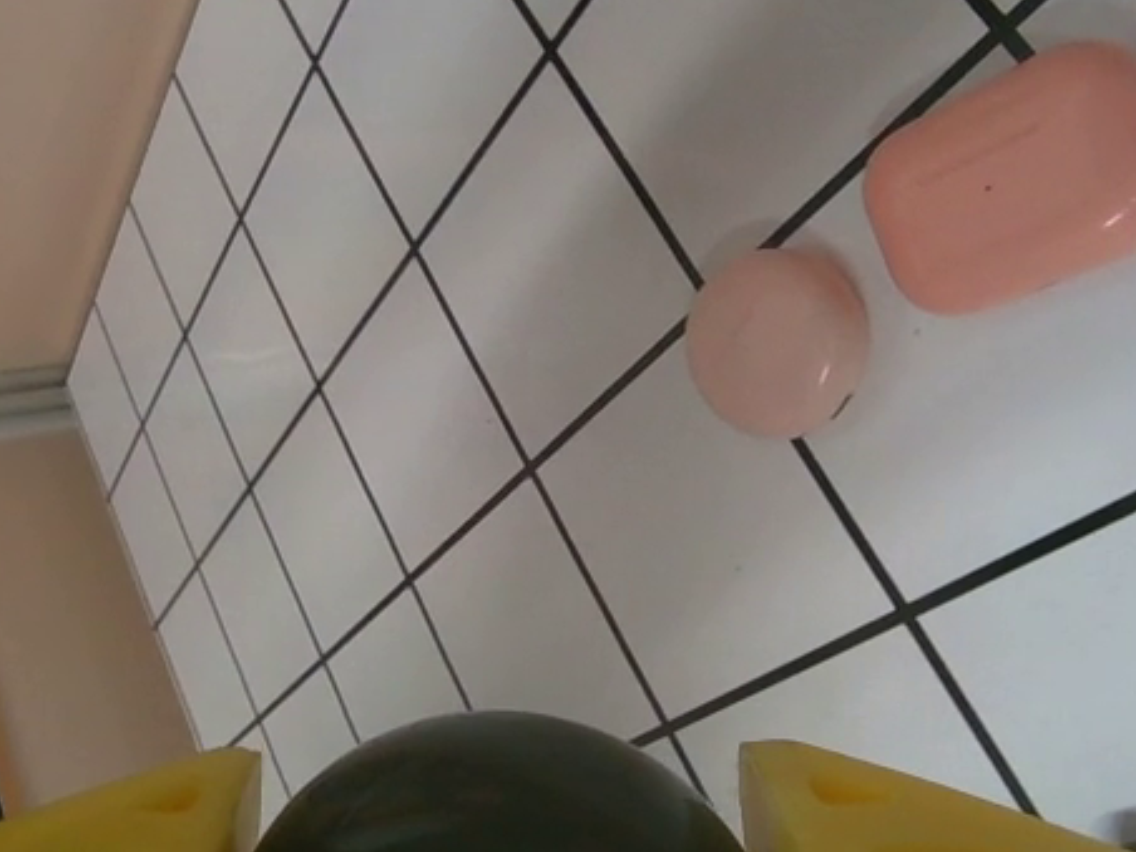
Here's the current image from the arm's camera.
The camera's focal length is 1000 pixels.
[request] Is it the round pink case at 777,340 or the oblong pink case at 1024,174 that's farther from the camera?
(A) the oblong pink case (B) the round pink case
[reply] B
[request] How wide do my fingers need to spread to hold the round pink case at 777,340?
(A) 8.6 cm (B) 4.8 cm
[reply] B
